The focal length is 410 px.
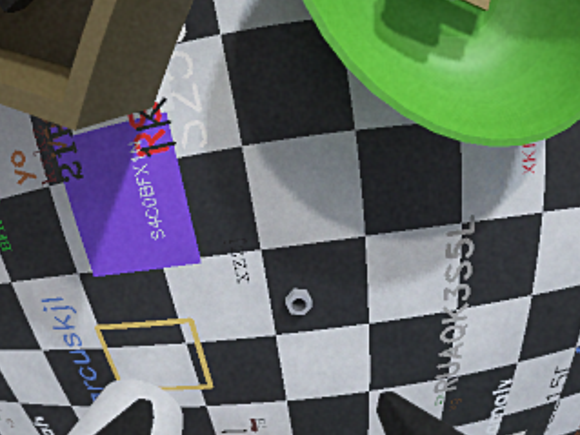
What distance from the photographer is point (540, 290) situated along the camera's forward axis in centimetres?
23.0

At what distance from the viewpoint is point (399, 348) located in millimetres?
241

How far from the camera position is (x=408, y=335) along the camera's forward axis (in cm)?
23.8

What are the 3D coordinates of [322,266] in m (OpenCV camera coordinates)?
(0.018, 0.027, 0.221)

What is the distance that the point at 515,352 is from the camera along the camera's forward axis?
0.246 meters

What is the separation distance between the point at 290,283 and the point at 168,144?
0.326 ft

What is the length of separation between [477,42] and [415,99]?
60mm

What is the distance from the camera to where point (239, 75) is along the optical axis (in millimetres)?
186

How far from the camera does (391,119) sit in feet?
0.639

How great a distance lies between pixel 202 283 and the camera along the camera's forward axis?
0.730ft

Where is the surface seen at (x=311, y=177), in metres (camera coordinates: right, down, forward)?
(0.011, -0.020, 0.204)

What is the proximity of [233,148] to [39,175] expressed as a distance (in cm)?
11.3

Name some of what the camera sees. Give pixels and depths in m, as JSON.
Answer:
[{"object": "nut", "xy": [295, 306], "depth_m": 0.226}, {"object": "bowl", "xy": [430, 39], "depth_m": 0.177}]

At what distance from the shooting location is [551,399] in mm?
266
